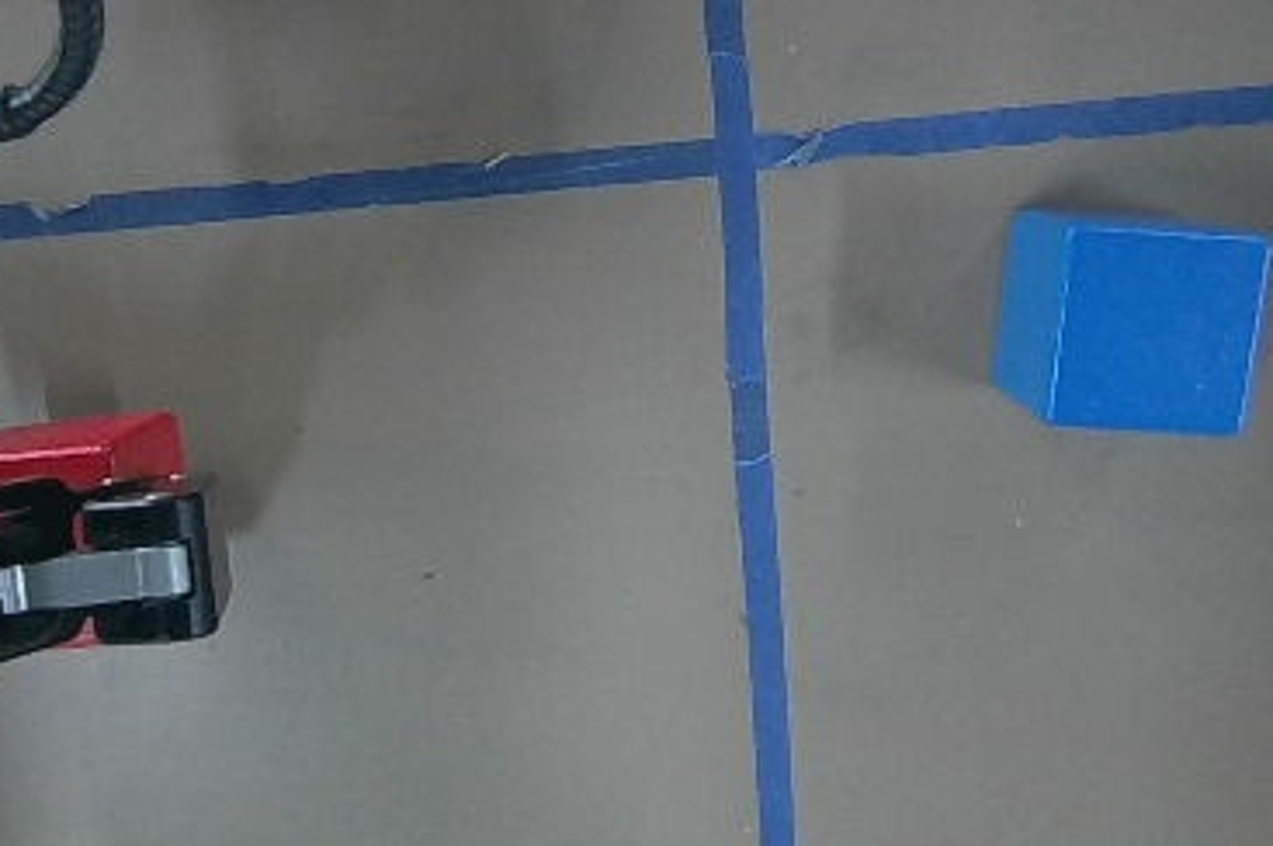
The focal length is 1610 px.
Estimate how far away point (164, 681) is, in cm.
46.0
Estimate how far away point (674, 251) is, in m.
0.43
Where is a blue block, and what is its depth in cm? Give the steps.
Location: (1132, 320)
Edges: (1003, 311), (1258, 339)
Span in pixels = √((1258 − 1003)² + (339 − 311)²) = 257 px
Actual span ≈ 6.2 cm
Distance from the camera = focal length × actual span / span in pixels = 1610 × 6.2 / 257 = 38.8 cm
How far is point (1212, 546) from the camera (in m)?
0.44
